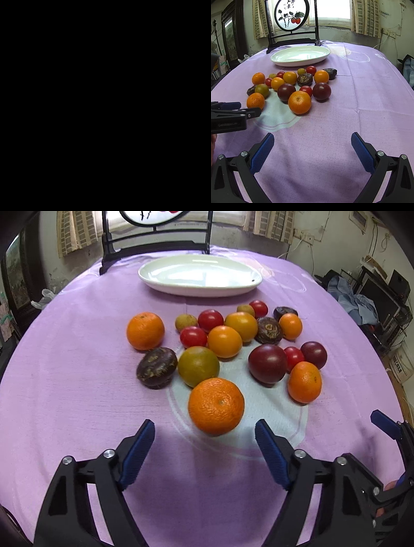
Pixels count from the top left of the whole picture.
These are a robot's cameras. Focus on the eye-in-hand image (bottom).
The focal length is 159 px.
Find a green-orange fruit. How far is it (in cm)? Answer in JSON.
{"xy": [198, 365], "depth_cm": 13.3}
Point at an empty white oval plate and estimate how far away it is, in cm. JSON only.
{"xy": [200, 274], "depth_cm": 29.8}
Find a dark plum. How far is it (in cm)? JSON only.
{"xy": [267, 364], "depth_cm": 14.0}
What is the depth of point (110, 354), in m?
0.167
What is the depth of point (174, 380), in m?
0.156
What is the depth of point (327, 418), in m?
0.141
